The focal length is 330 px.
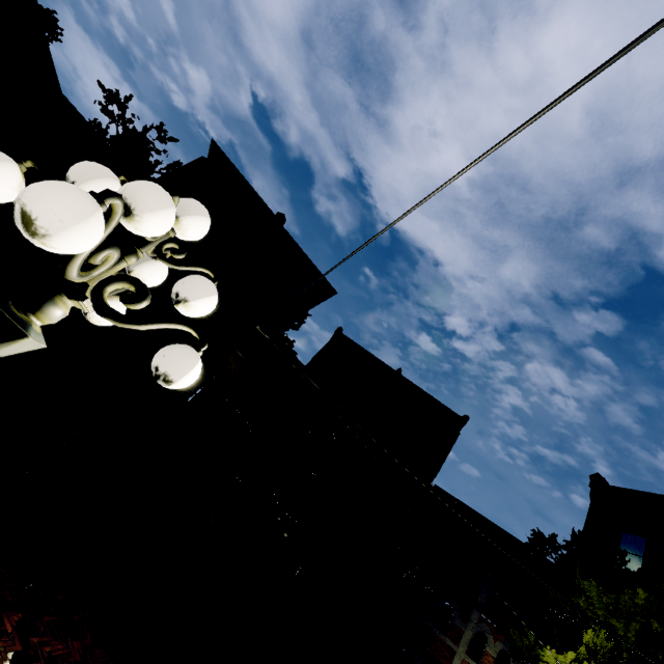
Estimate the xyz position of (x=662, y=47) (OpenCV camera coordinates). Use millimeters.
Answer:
(77386, -66695, 77750)

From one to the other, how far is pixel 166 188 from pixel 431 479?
1963 cm

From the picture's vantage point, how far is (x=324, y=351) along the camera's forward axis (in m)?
23.0

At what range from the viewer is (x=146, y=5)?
76062 millimetres

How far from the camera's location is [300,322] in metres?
16.2

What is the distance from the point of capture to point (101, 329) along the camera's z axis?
51.7ft

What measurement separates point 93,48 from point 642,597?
11557 centimetres

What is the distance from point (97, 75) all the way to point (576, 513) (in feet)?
490

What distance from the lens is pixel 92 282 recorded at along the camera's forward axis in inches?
67.0

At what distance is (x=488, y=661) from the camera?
1409 centimetres

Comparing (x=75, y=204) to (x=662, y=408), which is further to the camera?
(x=662, y=408)

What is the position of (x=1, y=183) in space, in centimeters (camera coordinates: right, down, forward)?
(-155, -70, 156)

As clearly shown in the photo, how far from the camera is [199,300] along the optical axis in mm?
1851

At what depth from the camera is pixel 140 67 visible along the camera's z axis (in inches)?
3091

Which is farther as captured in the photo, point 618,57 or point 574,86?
point 574,86

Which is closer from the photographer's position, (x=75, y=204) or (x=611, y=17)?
(x=75, y=204)

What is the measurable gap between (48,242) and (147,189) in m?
0.49

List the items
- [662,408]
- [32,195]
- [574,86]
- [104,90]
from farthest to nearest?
[662,408], [104,90], [574,86], [32,195]

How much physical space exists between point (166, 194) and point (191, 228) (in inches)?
16.4

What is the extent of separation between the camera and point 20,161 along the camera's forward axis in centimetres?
164

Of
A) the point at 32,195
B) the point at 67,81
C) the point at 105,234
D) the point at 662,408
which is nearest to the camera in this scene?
the point at 32,195

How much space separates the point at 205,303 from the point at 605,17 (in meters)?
127

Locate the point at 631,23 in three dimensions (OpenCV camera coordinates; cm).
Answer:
(7060, -7281, 7831)
